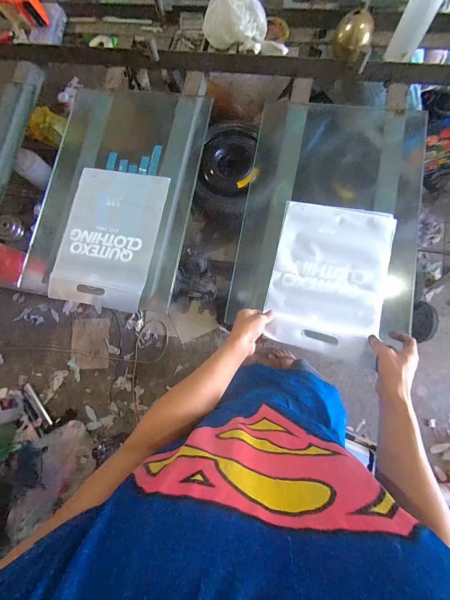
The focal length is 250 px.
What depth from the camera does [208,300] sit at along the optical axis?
1.344 metres

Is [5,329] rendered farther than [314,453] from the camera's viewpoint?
Yes

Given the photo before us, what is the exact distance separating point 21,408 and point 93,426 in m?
0.411

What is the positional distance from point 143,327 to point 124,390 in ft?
1.209

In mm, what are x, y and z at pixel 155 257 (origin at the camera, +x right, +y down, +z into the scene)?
(-178, -108, 647)

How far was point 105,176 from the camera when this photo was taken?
69.4 centimetres

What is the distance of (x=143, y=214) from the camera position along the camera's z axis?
0.663m

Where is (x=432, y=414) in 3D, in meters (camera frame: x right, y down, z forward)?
(1.061, 0.588, 1.296)

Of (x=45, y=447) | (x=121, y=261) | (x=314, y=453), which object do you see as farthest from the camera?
(x=45, y=447)

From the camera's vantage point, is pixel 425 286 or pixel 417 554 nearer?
pixel 417 554

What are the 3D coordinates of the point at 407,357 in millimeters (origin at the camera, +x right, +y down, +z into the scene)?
(332, 104, 460)

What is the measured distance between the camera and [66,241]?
0.664 meters

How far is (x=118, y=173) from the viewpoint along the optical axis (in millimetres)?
693

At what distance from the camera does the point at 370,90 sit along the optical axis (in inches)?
35.95

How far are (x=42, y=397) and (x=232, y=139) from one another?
1721 mm

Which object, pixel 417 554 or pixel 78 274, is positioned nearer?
pixel 417 554

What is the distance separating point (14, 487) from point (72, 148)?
1640 millimetres

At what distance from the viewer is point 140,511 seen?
20.6 centimetres

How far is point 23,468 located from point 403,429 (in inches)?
69.33

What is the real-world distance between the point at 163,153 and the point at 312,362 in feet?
4.016

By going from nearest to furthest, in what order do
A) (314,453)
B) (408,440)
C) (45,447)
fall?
(314,453) → (408,440) → (45,447)

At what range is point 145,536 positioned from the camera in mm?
187

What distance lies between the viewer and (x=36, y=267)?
2.193ft
